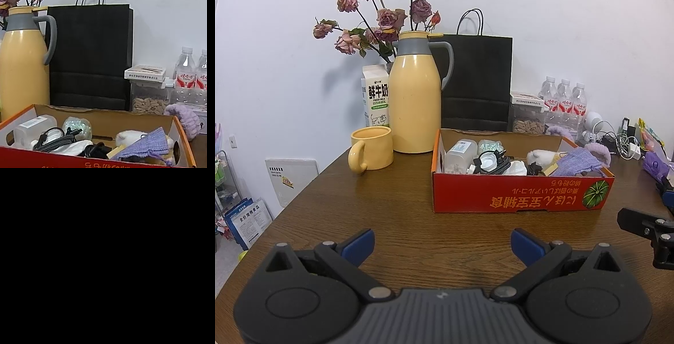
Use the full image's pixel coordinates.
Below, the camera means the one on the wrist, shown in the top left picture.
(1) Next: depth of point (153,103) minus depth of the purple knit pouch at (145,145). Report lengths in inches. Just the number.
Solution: 12.3
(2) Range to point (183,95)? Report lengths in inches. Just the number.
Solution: 26.7
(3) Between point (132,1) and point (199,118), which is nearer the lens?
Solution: point (199,118)
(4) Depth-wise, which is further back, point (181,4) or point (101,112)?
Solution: point (181,4)
